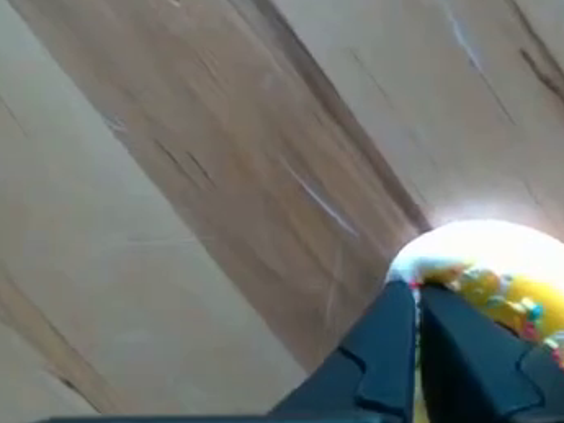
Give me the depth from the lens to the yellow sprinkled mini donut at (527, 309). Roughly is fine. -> approximately 3 inches
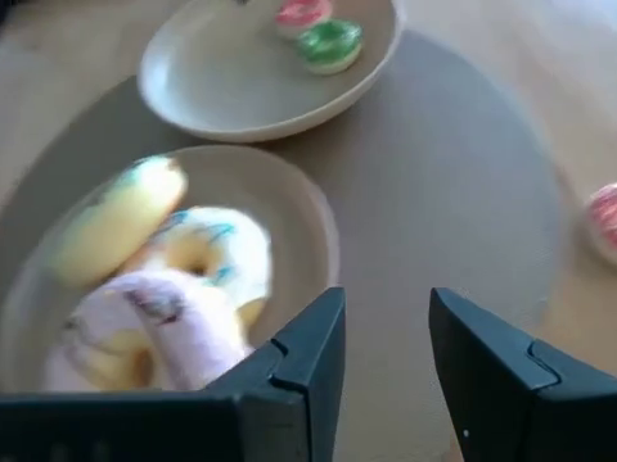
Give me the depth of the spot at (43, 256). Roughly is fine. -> approximately 11 inches
